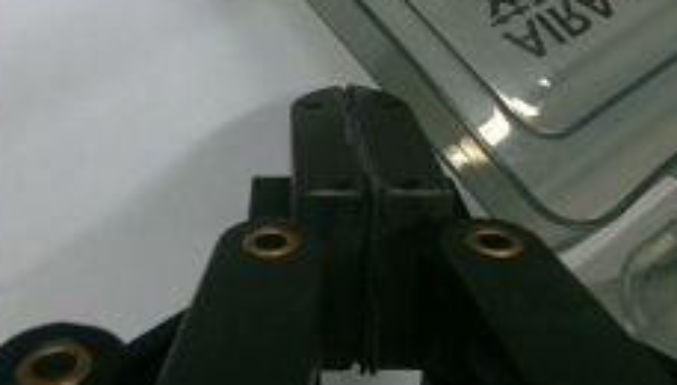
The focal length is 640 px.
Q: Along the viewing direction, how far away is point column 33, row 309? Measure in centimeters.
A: That's 9.8 cm.
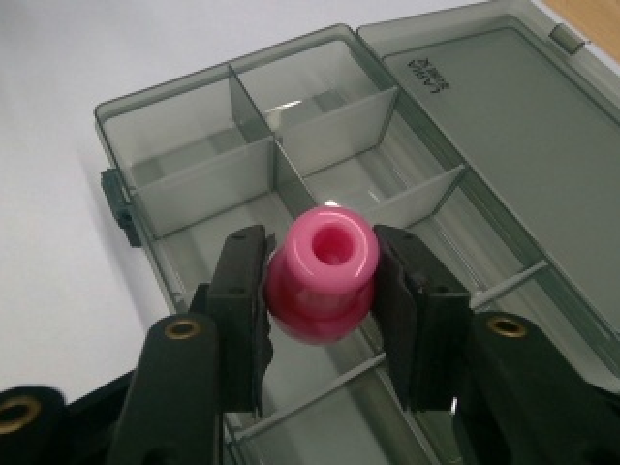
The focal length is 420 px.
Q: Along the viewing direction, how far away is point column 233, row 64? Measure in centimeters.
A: That's 19.4 cm.
